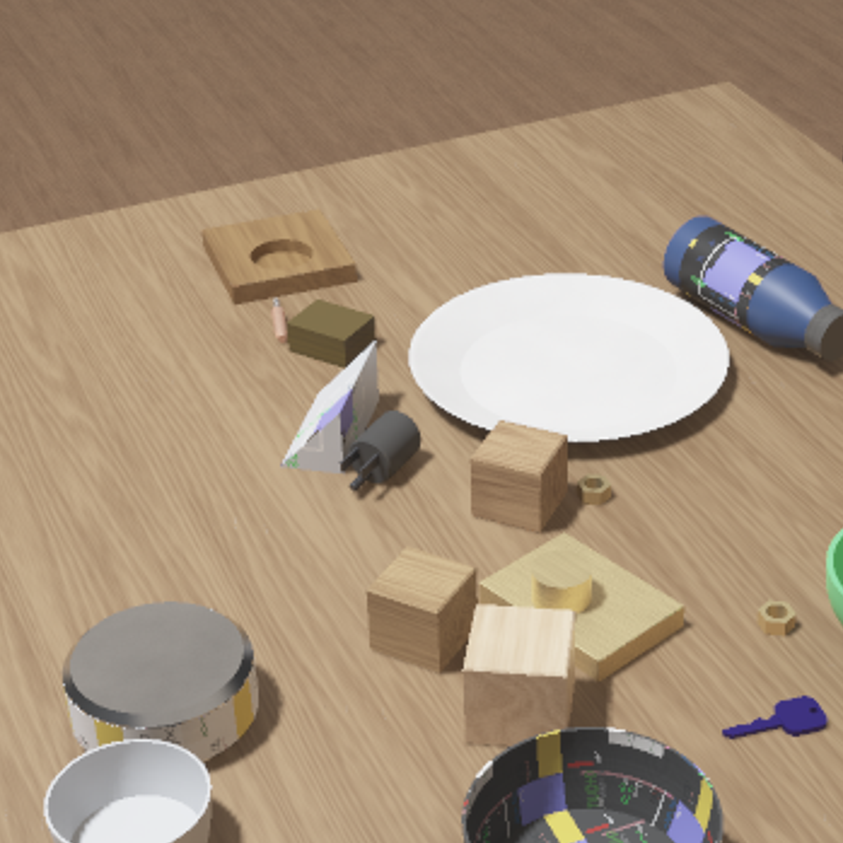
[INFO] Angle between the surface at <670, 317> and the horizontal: 23 deg
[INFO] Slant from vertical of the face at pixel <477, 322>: 69 deg
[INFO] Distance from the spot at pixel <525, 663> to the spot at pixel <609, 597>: 100 mm
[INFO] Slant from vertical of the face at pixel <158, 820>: 90 deg
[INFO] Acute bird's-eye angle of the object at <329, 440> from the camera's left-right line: 76 deg
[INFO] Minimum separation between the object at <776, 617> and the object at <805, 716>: 47 mm
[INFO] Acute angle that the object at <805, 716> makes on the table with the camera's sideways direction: 15 deg
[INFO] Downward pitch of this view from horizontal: 33 deg
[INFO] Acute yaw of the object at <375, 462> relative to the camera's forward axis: 32 deg
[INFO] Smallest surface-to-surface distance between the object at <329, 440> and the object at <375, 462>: 4 mm
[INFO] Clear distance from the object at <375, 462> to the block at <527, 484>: 46 mm
